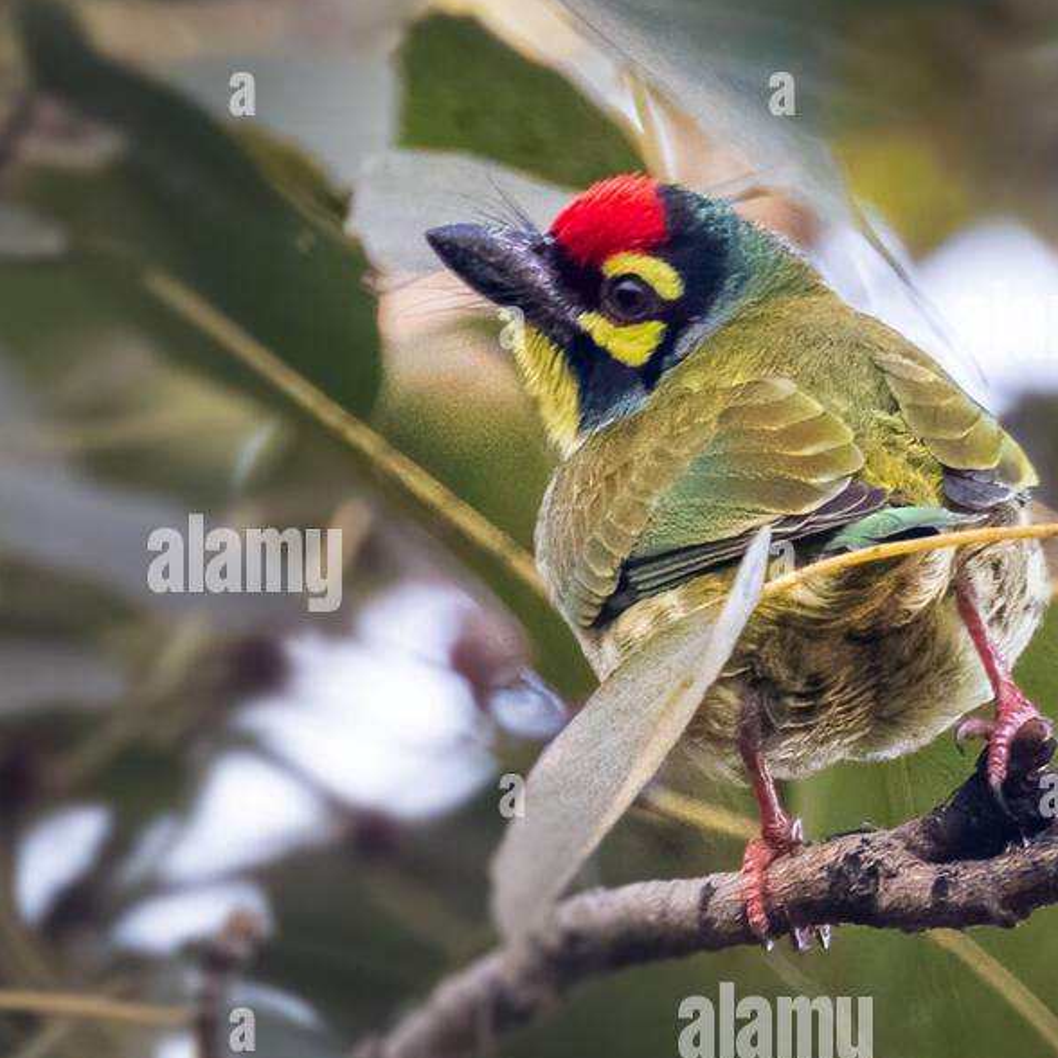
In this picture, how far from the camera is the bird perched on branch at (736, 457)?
56.4 centimeters
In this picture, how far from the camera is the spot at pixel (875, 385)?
57.3 centimeters
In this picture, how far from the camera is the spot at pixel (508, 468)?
60.8 centimeters
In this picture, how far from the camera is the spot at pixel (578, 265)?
62.5 centimeters
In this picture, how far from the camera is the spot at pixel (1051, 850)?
48.6 centimeters
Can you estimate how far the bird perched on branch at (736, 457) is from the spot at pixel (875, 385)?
2.7 centimeters
